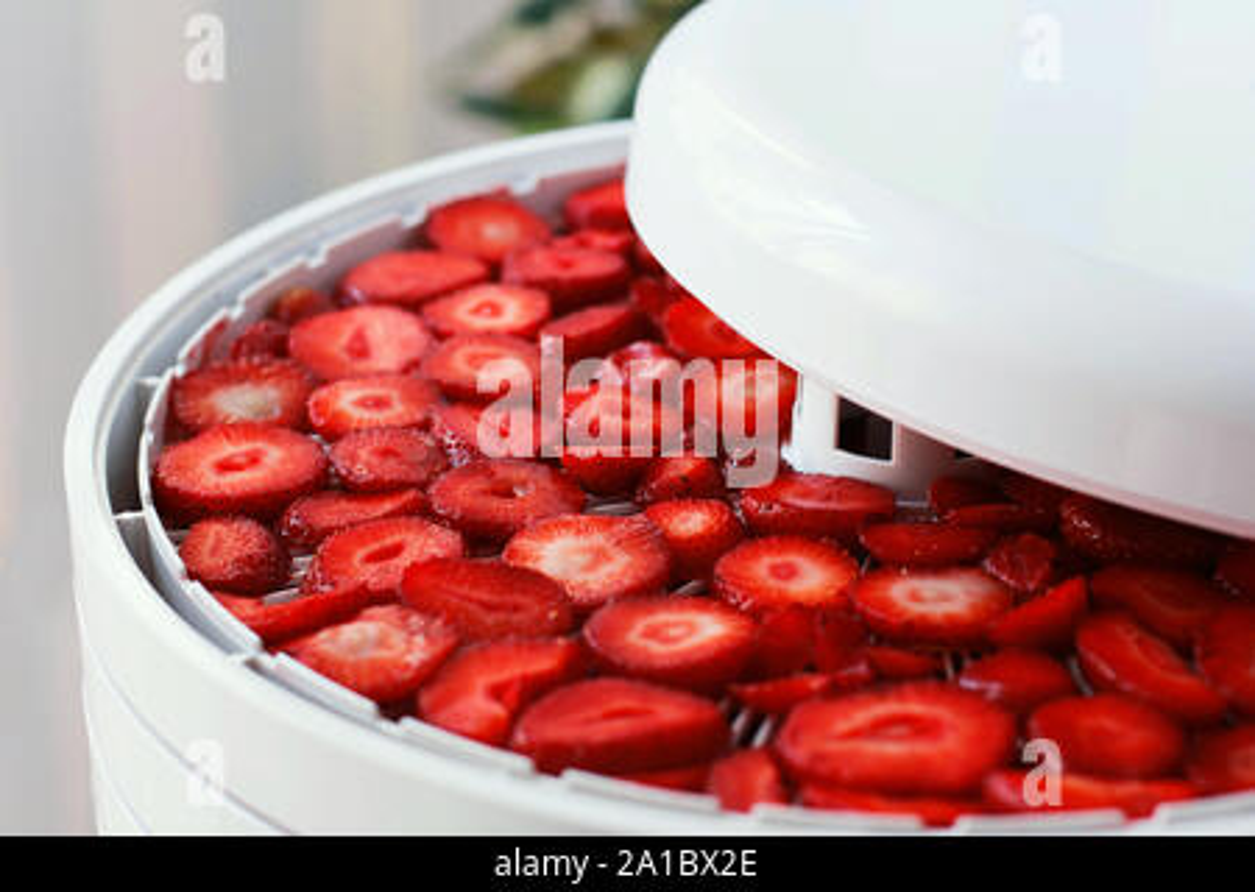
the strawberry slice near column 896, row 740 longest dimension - 3.7 centimetres
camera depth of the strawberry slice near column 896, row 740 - 47.5 centimetres
